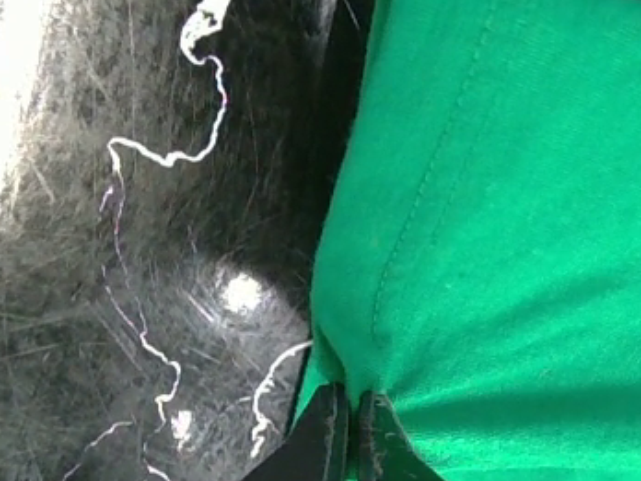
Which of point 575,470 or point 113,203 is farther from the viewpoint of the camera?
point 575,470

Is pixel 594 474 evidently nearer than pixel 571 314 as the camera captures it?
No

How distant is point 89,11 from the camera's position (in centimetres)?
12.1

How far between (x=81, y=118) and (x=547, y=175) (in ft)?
0.278

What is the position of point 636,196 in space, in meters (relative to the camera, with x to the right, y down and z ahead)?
(0.062, -0.009, 0.138)

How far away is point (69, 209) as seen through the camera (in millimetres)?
138

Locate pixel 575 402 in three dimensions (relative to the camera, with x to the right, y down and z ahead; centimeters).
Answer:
(5.9, 3.7, 16.0)

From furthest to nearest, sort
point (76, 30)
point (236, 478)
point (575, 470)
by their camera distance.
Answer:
point (575, 470)
point (76, 30)
point (236, 478)

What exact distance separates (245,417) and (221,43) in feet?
0.288

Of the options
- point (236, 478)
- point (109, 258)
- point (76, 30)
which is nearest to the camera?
point (236, 478)

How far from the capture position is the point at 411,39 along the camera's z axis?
12.6cm

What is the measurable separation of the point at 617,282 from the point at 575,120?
3.9cm

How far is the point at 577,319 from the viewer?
0.492 ft

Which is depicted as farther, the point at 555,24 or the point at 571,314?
the point at 571,314

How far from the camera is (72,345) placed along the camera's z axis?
0.155 m

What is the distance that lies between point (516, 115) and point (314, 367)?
2.81 inches

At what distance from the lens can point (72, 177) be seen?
0.444 feet

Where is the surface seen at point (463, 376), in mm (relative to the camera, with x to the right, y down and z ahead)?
(31, 30, 152)

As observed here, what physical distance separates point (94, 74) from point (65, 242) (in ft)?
0.112

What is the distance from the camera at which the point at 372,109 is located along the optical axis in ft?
0.434

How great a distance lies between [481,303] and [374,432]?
43 mm

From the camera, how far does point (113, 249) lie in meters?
0.144

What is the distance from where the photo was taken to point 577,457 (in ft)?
0.544
